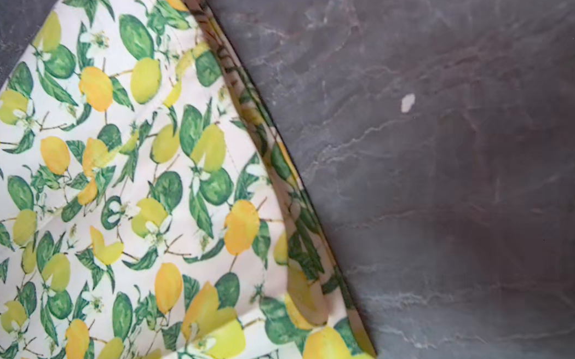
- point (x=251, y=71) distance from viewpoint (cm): 19.5
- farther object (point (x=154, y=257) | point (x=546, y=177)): point (x=154, y=257)
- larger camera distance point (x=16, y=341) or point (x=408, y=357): point (x=16, y=341)
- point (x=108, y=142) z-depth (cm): 23.4
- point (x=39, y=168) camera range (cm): 26.0
